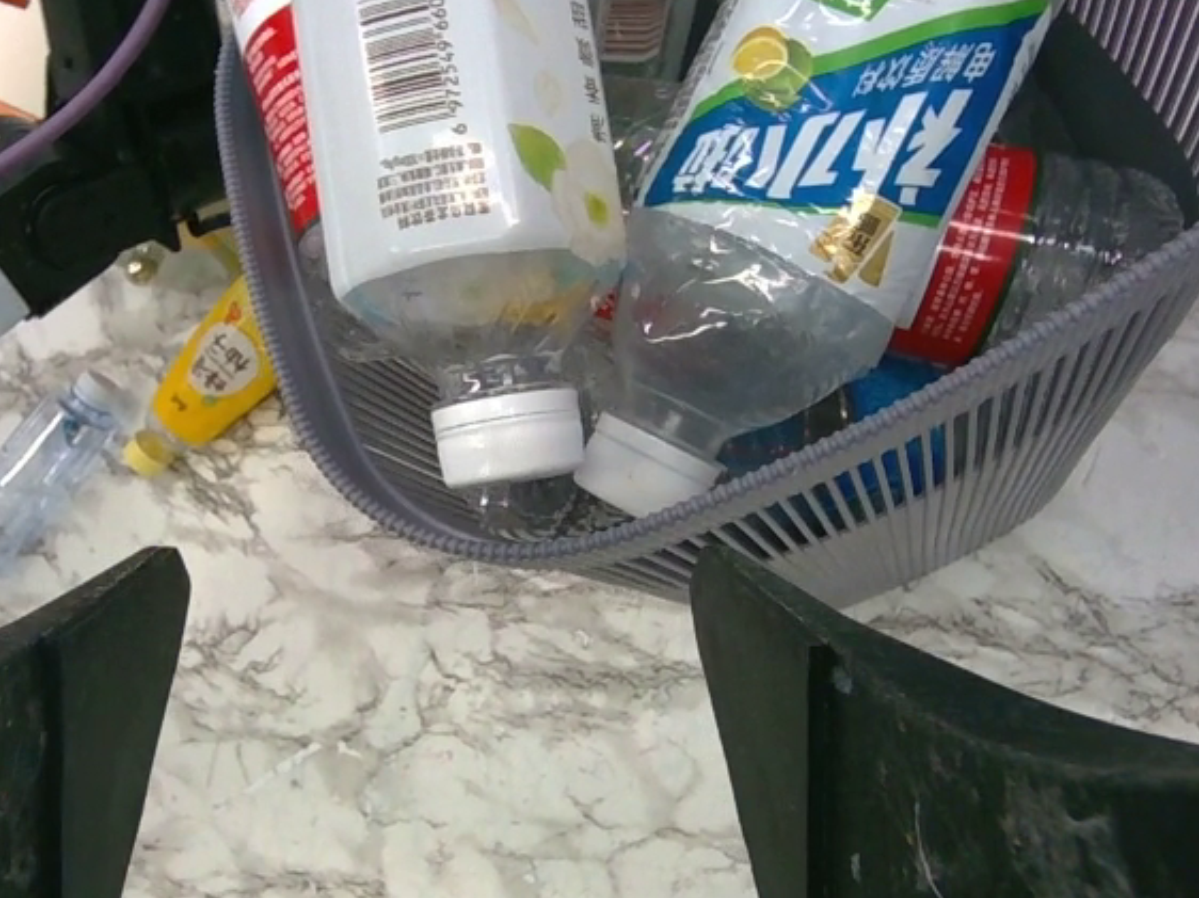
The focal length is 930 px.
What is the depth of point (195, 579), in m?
0.63
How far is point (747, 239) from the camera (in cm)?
18.6
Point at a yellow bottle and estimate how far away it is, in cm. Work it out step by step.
Position in the image: (220, 376)
Edges: (173, 363), (242, 415)
Span in pixels = √((242 − 173)² + (415 − 363)²) = 86 px
Actual span ≈ 5.6 cm
Depth = focal length × actual span ÷ span in pixels = 930 × 5.6 ÷ 86 = 60.6 cm
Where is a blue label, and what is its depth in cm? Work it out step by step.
Position in the image: (786, 141)
Edges: (654, 180), (996, 116)
Span in pixels = √((996 − 654)² + (180 − 116)²) = 348 px
Actual span ≈ 6.7 cm
Depth = focal length × actual span ÷ span in pixels = 930 × 6.7 ÷ 348 = 17.9 cm
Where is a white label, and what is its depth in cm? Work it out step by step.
Position in the image: (867, 56)
Edges: (717, 31), (978, 153)
Span in pixels = √((978 − 717)² + (153 − 31)²) = 288 px
Actual span ≈ 5.8 cm
Depth = focal length × actual span ÷ span in pixels = 930 × 5.8 ÷ 288 = 18.7 cm
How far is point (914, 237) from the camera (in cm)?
18.3
